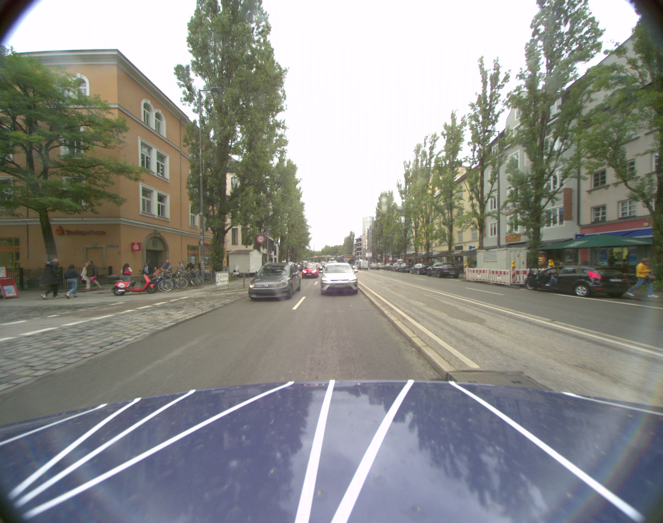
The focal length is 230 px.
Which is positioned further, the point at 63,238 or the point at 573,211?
the point at 573,211

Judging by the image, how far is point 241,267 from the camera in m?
25.1

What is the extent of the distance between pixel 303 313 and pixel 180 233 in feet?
72.9

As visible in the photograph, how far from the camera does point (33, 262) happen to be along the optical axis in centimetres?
1735

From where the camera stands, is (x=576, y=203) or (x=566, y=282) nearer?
(x=566, y=282)

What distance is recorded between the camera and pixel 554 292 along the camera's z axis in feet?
38.5

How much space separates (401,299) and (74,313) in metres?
11.9

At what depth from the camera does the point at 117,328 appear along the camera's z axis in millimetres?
6138

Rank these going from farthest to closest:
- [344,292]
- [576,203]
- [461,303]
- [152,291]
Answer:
1. [576,203]
2. [152,291]
3. [344,292]
4. [461,303]

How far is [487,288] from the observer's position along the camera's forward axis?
49.2ft

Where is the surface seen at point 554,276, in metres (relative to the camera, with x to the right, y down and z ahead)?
(11.68, 0.64, 12.28)

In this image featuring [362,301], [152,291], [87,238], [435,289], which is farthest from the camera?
[87,238]

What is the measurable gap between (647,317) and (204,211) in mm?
22983

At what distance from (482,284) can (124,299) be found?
73.5 feet

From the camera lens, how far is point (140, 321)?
6.89m

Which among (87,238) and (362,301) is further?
(87,238)

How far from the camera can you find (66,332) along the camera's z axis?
18.8 feet

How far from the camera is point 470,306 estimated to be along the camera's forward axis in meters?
7.99

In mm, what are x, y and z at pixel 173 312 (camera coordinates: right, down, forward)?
(-5496, 1679, 8032)

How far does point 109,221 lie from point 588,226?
38.9 meters

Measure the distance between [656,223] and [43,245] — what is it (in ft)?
125

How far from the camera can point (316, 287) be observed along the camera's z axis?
50.6ft

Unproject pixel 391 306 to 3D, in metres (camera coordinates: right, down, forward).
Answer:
(2.02, 1.48, 8.06)
